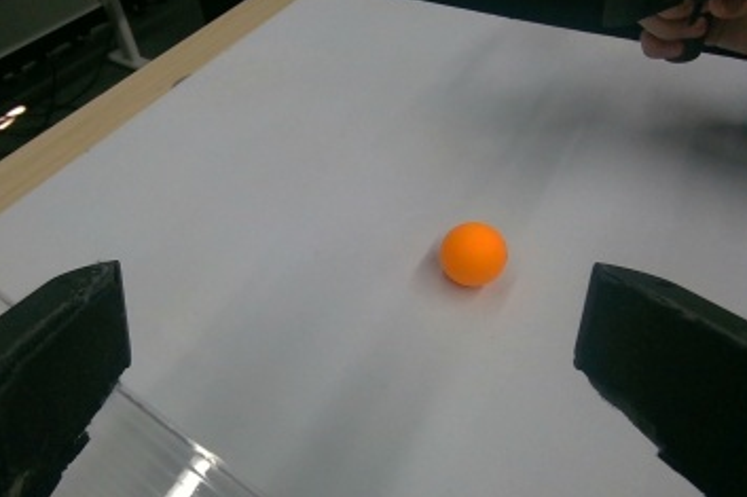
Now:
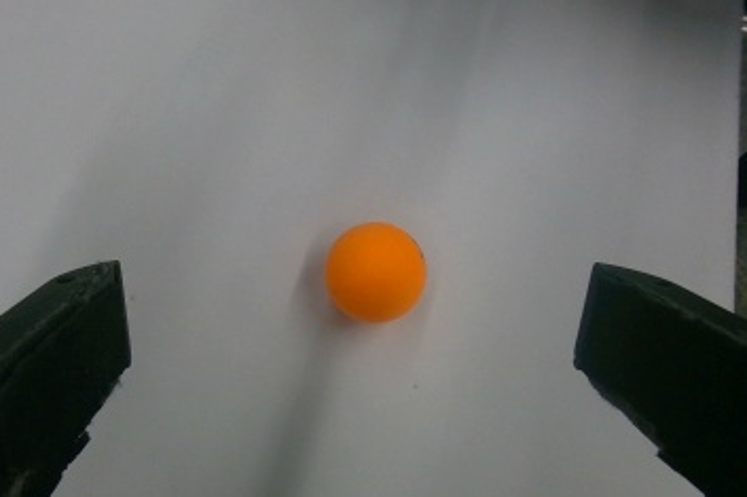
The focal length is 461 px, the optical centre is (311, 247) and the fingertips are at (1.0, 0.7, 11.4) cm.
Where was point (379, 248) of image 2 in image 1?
[474, 235]
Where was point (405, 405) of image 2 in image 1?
[483, 348]
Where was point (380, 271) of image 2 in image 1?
[475, 246]
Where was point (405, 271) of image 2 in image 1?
[492, 251]
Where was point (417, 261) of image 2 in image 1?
[502, 246]
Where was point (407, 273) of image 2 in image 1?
[493, 253]
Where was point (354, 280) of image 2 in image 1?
[455, 254]
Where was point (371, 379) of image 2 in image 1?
[460, 329]
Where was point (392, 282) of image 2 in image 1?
[482, 257]
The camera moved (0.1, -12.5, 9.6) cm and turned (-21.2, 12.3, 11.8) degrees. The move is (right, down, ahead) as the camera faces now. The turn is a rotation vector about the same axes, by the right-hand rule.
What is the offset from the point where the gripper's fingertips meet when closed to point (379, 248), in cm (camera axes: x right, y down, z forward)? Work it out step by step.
Same point in image 1: (474, 235)
Lens distortion: small
Corrected for the turn = (474, 235) rotated by (21.2, -12.3, -11.8) degrees = (354, 35)
Disparity in y = 35 - 248 = -213 px
Pixels from centre = 35 - 247 = -212 px
Depth = (focal length · move down - pixels from centre · move ahead) / disparity = (461 · (-12.5) - (-212) · 9.6) / (-213) = (-5762.5 - (-2035.2)) / (-213) = -3727.3 / (-213) = 17.5 cm
Right of the camera = (x - centre x) · depth / focal length = (379 - 311) · 17.5 / 461 = 2.6 cm
Down from the camera = (y - centre y) · depth / focal length = (248 - 247) · 17.5 / 461 = 0.0 cm
Offset = (right, down, depth) - fingertips = (2.6, 0.0, 17.5) - (1.0, 0.7, 11.4) = (1.6, -0.7, 6.1) cm
Between the fingers? no
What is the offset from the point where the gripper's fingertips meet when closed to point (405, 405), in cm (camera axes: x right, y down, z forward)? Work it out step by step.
Same point in image 1: (483, 348)
Lens distortion: small
Corrected for the turn = (483, 348) rotated by (21.2, -12.3, -11.8) degrees = (375, 150)
Disparity in y = 150 - 405 = -255 px
Pixels from centre = 150 - 247 = -97 px
Depth = (focal length · move down - pixels from centre · move ahead) / disparity = (461 · (-12.5) - (-97) · 9.6) / (-255) = (-5762.5 - (-931.2)) / (-255) = -4831.3 / (-255) = 18.9 cm
Right of the camera = (x - centre x) · depth / focal length = (405 - 311) · 18.9 / 461 = 3.9 cm
Down from the camera = (y - centre y) · depth / focal length = (405 - 247) · 18.9 / 461 = 6.5 cm
Offset = (right, down, depth) - fingertips = (3.9, 6.5, 18.9) - (1.0, 0.7, 11.4) = (2.9, 5.8, 7.5) cm
Between the fingers? no
